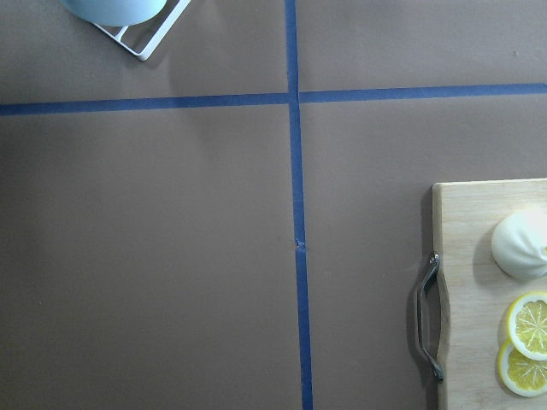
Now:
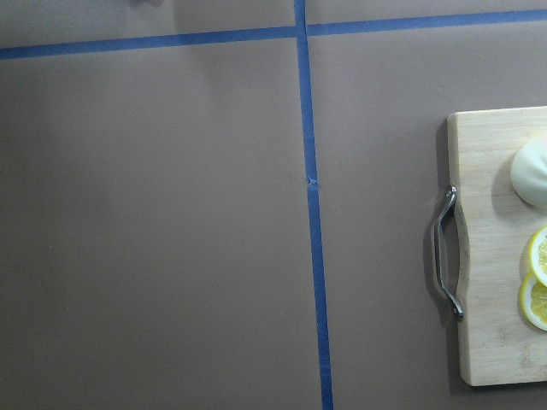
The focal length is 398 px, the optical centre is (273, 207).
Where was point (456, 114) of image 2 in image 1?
[441, 185]
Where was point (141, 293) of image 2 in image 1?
[129, 349]
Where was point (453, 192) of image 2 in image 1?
[436, 259]
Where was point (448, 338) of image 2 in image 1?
[428, 399]
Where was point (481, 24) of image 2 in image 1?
[467, 96]
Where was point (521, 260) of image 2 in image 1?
[499, 328]
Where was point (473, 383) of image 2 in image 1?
out of view
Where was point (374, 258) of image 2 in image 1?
[359, 320]
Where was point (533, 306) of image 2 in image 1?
[510, 371]
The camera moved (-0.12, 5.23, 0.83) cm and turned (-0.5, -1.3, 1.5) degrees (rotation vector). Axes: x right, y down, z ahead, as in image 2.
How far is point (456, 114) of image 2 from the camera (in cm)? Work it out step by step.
Match in image 1: (441, 185)
Lens distortion: small
Corrected for the turn = (441, 185) rotated by (0.5, 1.3, -1.5) degrees = (451, 177)
Disparity in y = 177 - 114 = 63 px
Pixels from centre = 177 - 207 = -30 px
Depth = (focal length * move down - pixels from centre * move ahead) / disparity = (398 * 5.23 - (-30) * 0.83) / 63 = (2081.54 - (-24.9)) / 63 = 2106.44 / 63 = 33.4 cm
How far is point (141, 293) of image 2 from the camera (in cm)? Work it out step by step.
Match in image 1: (129, 349)
Lens distortion: small
Corrected for the turn = (129, 349) rotated by (0.5, 1.3, -1.5) degrees = (143, 348)
Disparity in y = 348 - 293 = 55 px
Pixels from centre = 348 - 207 = 141 px
Depth = (focal length * move down - pixels from centre * move ahead) / disparity = (398 * 5.23 - 141 * 0.83) / 55 = (2081.54 - 117.03) / 55 = 1964.51 / 55 = 35.7 cm
